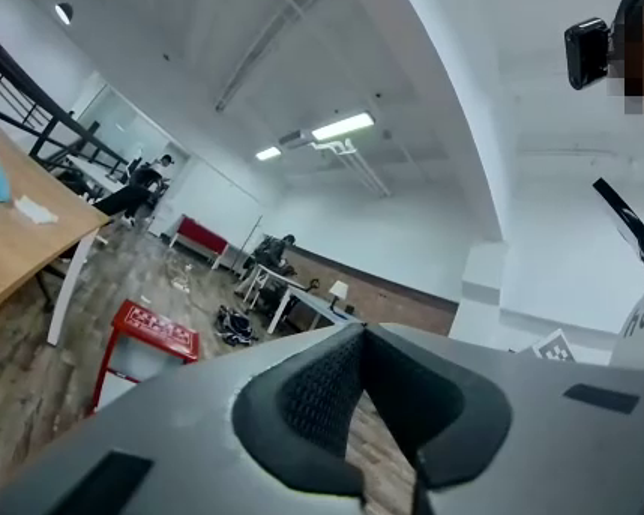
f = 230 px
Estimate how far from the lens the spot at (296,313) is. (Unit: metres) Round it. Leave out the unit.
4.2
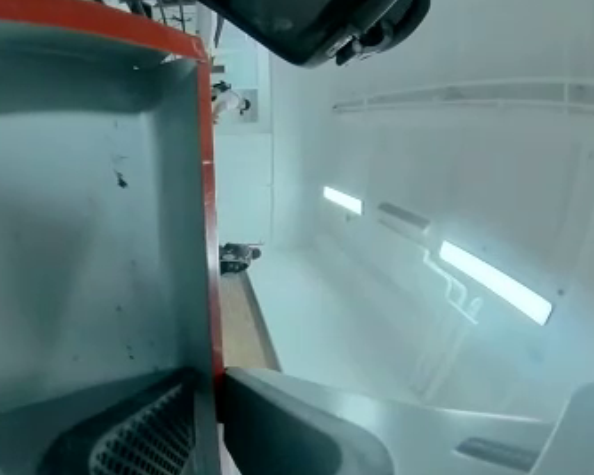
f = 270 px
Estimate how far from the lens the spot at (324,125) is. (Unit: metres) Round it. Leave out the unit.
5.4
